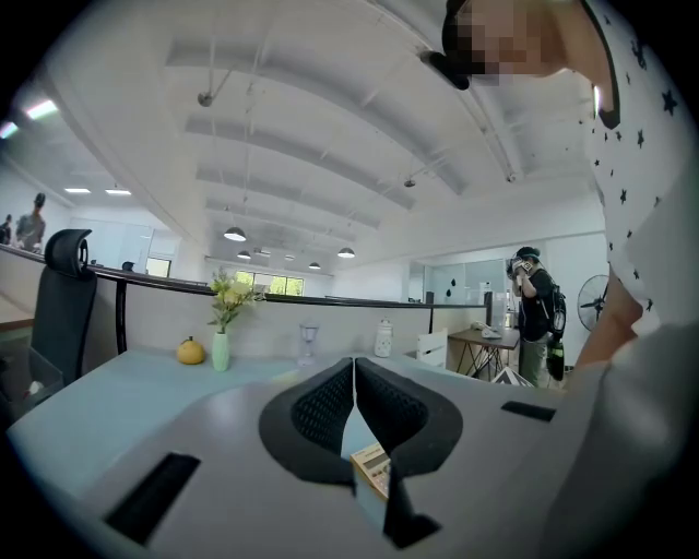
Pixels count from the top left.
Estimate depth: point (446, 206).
~359 centimetres
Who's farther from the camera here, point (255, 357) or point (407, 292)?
point (407, 292)
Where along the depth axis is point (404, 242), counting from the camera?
~456 centimetres
